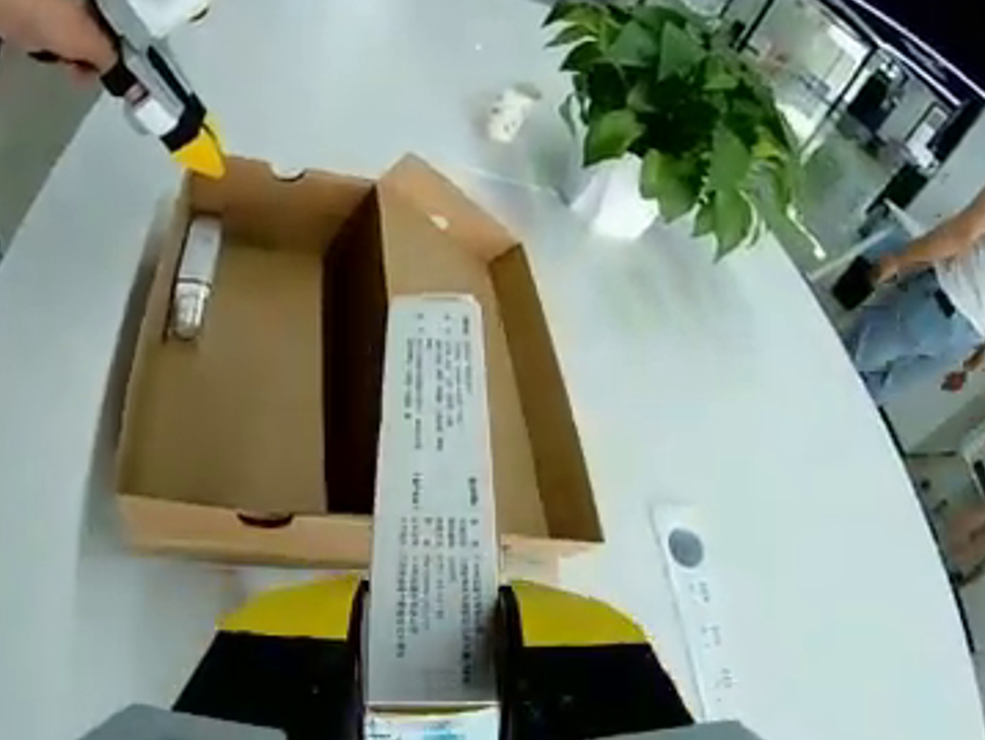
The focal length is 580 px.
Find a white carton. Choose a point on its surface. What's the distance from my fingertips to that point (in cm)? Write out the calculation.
Where the fingertips would meet: pixel (483, 547), depth ~ 12.8 cm
White carton: pixel (433, 535), depth ~ 11.9 cm
Ahead = object depth - fingertip depth = 11.9 - 12.8 = -0.9 cm
Right of the fingertips ~ -1.2 cm
Down from the fingertips ~ -0.7 cm
Distance = sqrt(ahead**2 + right**2 + down**2) = sqrt((-0.9)**2 + (-1.2)**2 + (-0.7)**2) = 1.7 cm
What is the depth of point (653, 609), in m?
0.40
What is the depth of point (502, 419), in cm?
44.7
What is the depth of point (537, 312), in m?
0.50
